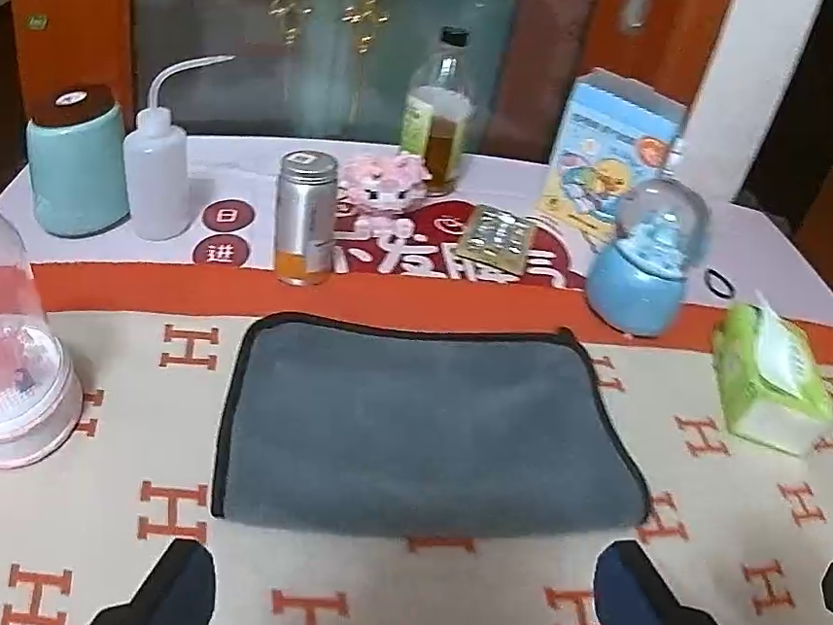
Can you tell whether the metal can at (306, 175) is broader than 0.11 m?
No
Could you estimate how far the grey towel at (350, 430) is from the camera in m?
About 0.416 m
